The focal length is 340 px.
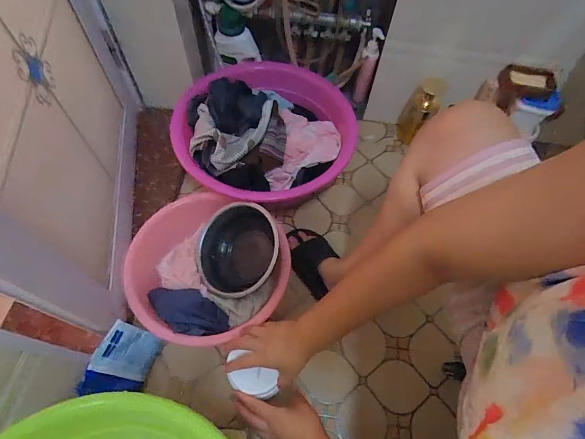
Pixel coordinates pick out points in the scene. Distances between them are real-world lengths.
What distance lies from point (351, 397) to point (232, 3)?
37.73 inches

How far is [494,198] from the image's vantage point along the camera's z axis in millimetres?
325

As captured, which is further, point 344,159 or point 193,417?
point 344,159

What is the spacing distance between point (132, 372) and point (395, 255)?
1.812ft

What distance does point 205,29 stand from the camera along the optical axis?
904 mm

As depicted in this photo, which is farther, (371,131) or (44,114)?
(371,131)

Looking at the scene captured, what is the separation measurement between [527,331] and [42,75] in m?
0.73

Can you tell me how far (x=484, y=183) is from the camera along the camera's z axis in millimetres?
433

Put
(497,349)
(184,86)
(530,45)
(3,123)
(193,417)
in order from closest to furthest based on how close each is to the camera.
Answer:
1. (497,349)
2. (193,417)
3. (3,123)
4. (530,45)
5. (184,86)

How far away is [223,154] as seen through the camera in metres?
0.75

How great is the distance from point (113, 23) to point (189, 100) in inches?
10.28

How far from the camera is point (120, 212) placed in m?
0.81

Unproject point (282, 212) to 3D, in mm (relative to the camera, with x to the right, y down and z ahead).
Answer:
(-27, -17, 881)

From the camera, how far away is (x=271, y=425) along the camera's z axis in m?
0.52

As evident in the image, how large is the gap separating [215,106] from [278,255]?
15.95 inches

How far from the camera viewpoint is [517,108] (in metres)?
0.84

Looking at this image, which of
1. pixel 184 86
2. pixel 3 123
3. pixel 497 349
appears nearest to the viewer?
pixel 497 349

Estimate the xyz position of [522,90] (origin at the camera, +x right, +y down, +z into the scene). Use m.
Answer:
(0.560, -0.315, 0.817)

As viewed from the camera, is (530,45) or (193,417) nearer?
(193,417)

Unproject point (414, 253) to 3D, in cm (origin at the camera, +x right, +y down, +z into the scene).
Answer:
(14.1, 4.0, 38.6)

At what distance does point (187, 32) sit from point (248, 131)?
0.35m

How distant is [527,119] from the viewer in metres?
0.85

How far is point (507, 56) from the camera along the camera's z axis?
82.1 cm
